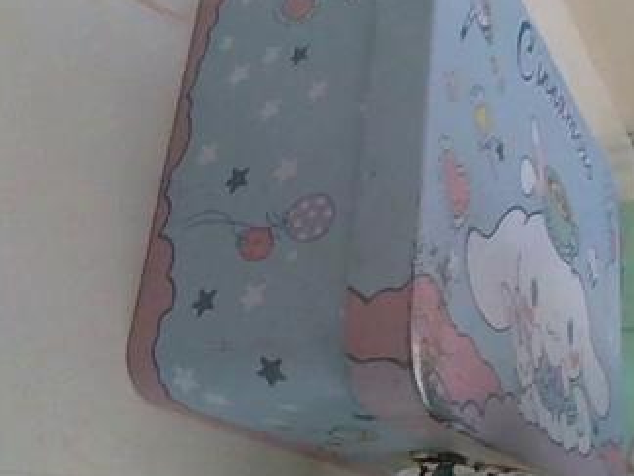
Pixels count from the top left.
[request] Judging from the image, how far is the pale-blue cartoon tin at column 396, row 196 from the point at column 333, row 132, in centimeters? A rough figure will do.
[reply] Approximately 3 centimeters.
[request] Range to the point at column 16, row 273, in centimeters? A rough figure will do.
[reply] Around 16 centimeters.
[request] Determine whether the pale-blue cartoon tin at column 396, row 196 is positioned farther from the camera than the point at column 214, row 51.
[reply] No.
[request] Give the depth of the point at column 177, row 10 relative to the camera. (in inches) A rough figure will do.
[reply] The camera is 8 inches from the point at column 177, row 10.
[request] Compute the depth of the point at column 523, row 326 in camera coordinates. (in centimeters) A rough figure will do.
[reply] Roughly 19 centimeters from the viewpoint.
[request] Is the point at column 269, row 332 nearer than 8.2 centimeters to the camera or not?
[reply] No.
